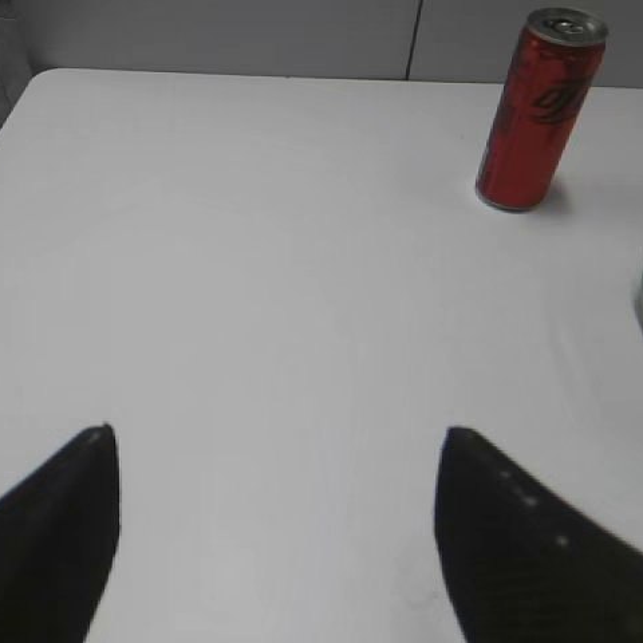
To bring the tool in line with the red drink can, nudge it right.
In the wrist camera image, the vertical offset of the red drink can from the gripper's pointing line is 36 mm up.
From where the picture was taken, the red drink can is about 471 mm away.
